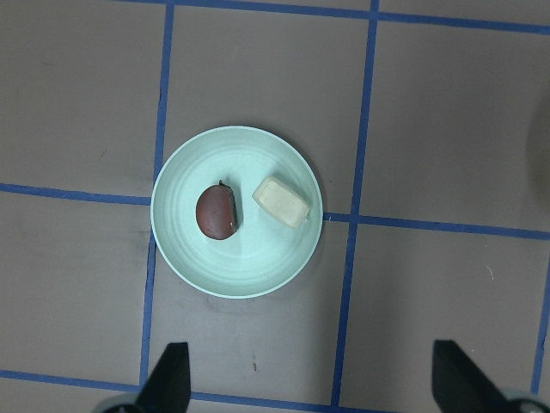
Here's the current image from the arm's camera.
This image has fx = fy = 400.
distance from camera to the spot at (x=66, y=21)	481 millimetres.
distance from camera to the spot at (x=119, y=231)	493 millimetres.
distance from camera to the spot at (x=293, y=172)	471 millimetres.
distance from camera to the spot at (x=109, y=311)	499 millimetres.
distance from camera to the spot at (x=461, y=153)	474 millimetres.
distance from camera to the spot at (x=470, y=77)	469 millimetres.
